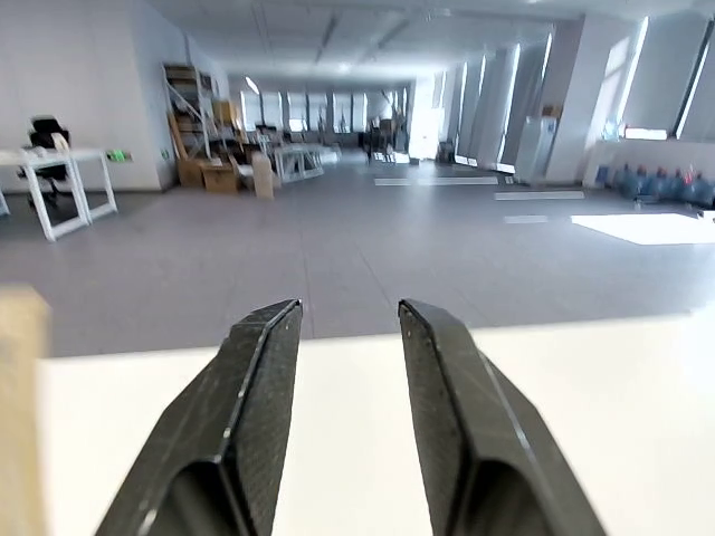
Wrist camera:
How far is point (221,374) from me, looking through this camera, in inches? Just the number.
2.5
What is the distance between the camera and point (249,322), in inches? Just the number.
3.0
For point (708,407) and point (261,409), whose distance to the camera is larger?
point (708,407)
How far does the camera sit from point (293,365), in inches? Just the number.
3.4
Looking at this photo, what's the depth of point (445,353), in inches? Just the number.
2.6
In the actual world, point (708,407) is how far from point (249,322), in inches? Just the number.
20.5
